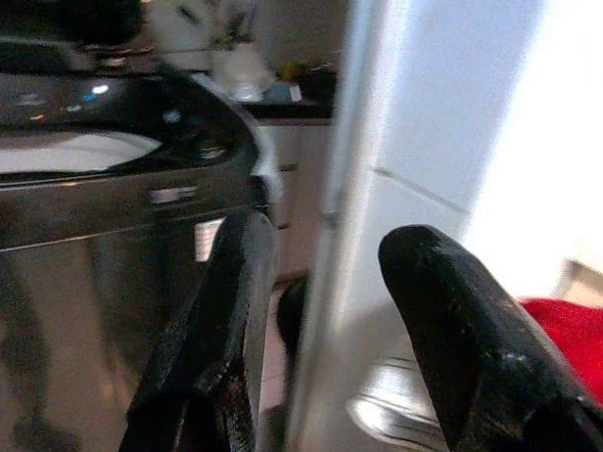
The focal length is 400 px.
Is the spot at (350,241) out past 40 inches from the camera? No
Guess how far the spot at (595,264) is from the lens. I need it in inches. Roughly 15.8 inches
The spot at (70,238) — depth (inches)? Roughly 13.6 inches
